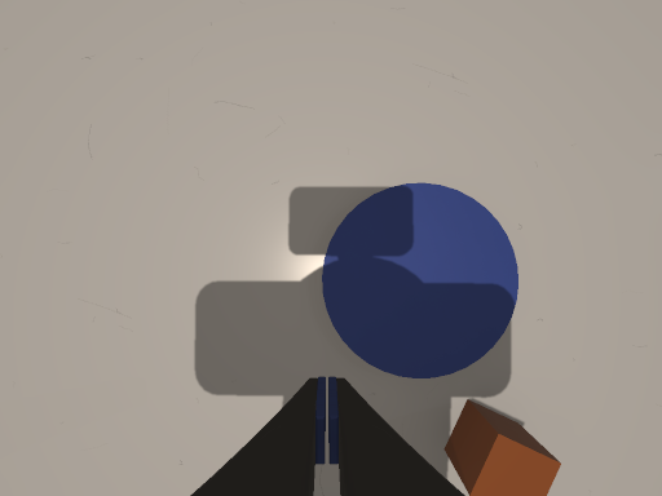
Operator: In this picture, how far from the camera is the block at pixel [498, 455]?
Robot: 11.4 cm
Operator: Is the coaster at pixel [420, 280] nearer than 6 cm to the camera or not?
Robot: no
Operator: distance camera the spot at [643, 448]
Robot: 14.0 cm
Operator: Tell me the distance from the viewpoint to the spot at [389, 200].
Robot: 13.9 cm
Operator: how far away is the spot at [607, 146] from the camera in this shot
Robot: 14.1 cm
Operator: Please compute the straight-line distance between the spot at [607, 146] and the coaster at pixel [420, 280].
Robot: 11.2 cm
